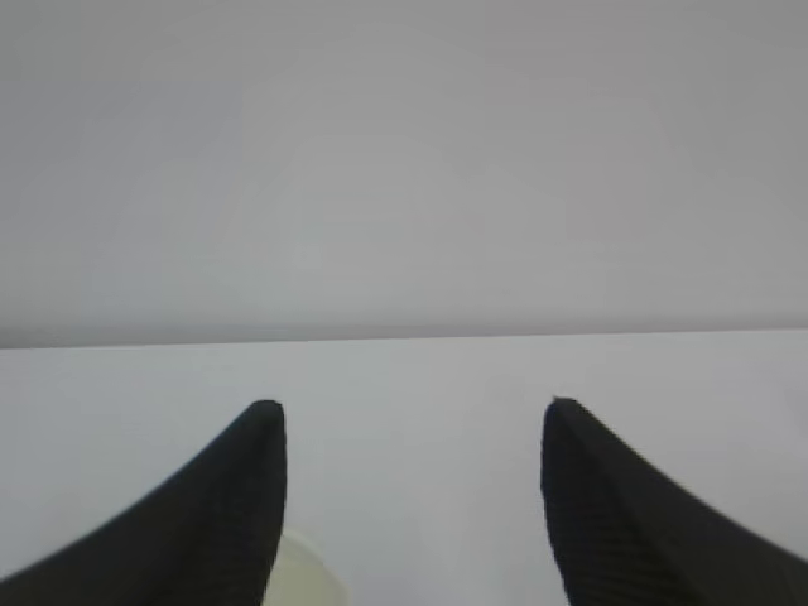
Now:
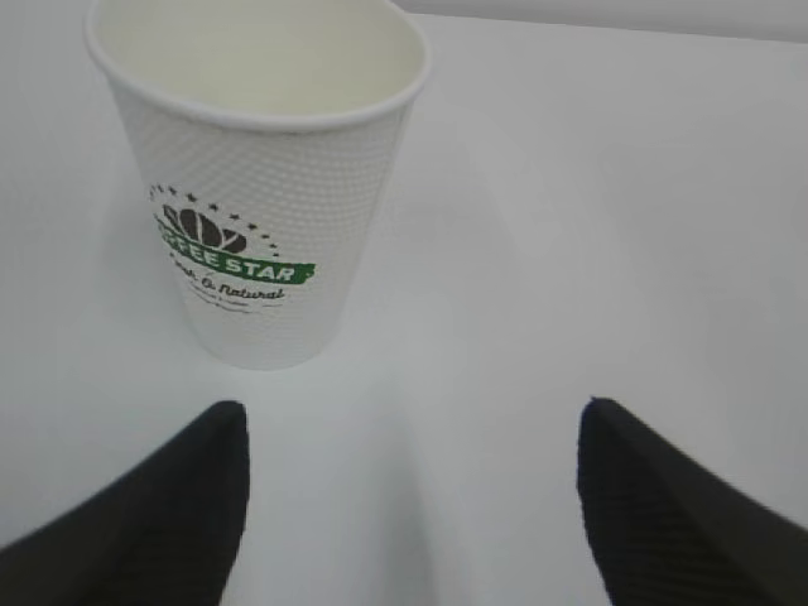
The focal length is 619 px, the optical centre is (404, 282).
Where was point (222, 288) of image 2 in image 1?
out of view
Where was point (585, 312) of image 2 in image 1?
out of view
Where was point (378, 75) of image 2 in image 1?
out of view
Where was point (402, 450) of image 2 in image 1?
out of view
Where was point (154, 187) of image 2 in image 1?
out of view
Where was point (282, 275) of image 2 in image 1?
out of view
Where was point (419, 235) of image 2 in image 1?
out of view
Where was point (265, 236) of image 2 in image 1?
out of view
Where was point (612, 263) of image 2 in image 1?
out of view
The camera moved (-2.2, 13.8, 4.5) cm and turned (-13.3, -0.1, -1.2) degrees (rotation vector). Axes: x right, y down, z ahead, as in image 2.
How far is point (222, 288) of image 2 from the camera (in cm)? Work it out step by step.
In image 1: out of view, so can't triangulate
Estimated depth ≈ 18.9 cm
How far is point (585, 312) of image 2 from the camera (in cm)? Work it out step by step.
In image 1: out of view, so can't triangulate
Estimated depth ≈ 27.1 cm
